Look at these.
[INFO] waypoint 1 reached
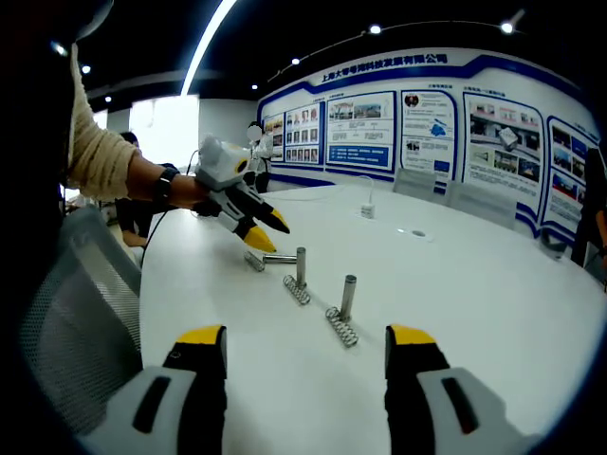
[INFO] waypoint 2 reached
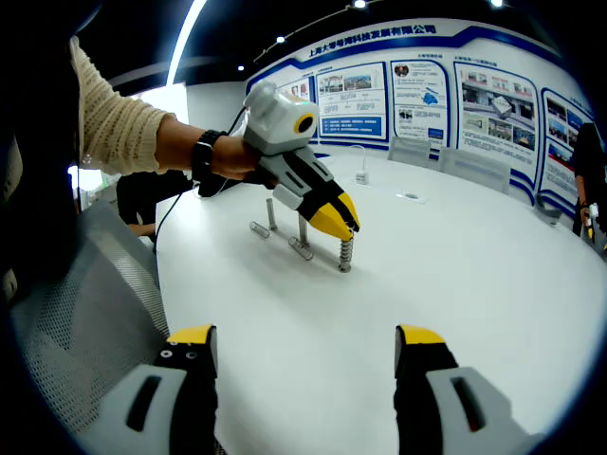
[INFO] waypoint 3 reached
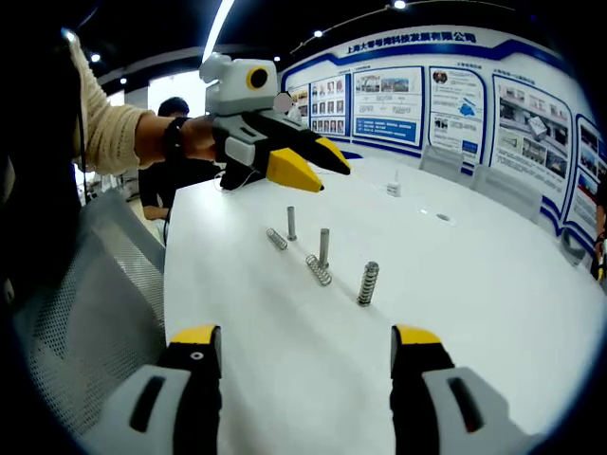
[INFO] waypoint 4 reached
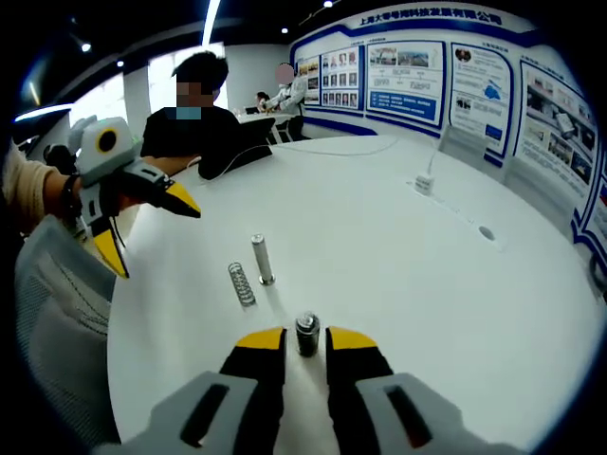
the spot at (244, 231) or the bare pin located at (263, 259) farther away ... spot at (244, 231)
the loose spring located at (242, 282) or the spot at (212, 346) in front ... spot at (212, 346)
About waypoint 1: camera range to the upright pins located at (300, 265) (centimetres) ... 25.3
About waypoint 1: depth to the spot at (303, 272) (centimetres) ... 25.9
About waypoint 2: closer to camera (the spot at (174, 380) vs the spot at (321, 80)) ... spot at (174, 380)
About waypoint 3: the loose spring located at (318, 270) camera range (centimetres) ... 26.2
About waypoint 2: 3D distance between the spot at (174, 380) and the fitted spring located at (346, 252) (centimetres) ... 21.5
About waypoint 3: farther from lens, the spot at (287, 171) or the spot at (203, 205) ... spot at (203, 205)
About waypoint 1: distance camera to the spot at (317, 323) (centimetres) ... 20.5
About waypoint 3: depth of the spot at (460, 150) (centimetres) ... 143.9
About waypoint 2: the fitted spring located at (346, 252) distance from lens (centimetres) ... 23.8
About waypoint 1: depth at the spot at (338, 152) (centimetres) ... 267.8
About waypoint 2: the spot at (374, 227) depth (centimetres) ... 34.8
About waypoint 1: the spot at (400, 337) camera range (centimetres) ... 8.4
